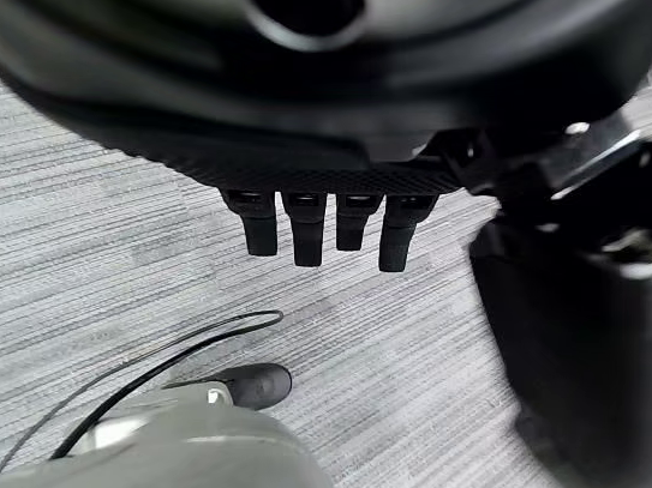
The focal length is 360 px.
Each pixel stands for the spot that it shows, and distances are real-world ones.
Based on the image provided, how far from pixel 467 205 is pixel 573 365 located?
27.84 inches

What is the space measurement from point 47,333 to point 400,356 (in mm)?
527

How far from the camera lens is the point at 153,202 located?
1.869ft

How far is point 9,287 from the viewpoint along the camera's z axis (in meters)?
0.51

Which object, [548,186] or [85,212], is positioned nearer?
[548,186]

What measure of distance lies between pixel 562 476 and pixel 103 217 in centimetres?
60.7

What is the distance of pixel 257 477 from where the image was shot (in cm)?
19.5

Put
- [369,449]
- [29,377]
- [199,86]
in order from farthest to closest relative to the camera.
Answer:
[369,449] → [29,377] → [199,86]

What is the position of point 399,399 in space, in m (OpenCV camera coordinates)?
(0.129, 0.274, 0.622)

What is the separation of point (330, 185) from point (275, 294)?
51.5 cm

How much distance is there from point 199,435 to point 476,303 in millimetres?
604

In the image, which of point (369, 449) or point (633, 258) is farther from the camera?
point (369, 449)

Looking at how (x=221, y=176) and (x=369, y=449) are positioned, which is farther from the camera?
(x=369, y=449)

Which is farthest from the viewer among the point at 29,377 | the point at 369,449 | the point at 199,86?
the point at 369,449

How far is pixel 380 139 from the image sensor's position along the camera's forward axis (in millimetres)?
64

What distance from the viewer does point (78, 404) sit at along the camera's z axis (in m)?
0.51

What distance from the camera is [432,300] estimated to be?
0.67 metres

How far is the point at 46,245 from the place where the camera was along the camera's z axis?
52.7 centimetres

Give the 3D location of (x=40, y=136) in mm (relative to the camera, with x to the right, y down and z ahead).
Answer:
(-402, -152, 548)

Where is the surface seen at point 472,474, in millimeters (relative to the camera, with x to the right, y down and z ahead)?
(270, 424, 640)

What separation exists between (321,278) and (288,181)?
53.0 centimetres

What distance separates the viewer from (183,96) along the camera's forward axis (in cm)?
5.7

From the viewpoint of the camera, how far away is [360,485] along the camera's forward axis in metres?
0.58
